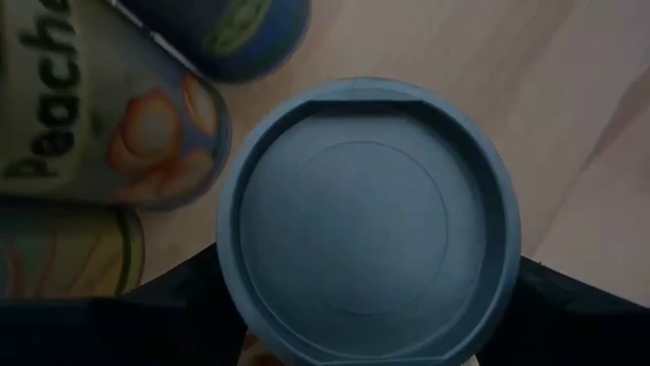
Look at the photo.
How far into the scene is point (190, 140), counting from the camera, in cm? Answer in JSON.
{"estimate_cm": 12.3}
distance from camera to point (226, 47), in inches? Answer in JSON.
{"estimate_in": 4.9}
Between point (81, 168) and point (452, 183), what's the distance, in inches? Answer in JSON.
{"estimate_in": 3.9}
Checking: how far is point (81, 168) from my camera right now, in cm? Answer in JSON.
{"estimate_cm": 9.0}
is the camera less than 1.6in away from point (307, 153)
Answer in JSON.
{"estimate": false}
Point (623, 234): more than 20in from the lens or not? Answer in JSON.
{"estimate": false}
